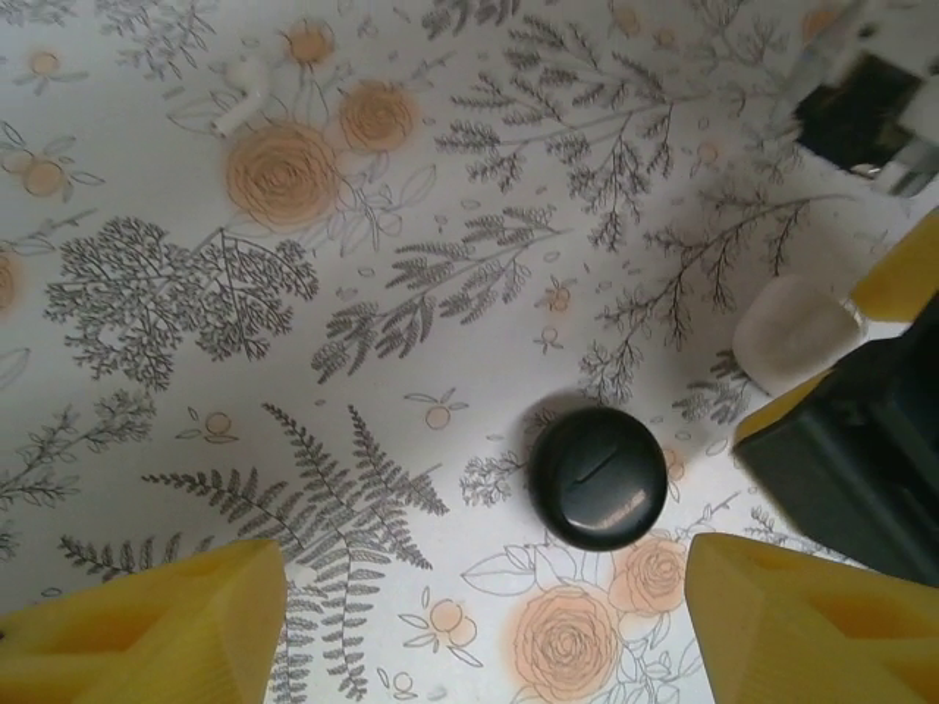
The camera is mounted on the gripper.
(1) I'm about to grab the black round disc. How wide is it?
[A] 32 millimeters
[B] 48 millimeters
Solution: B
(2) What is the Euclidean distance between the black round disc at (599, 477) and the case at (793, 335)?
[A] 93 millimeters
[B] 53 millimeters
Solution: A
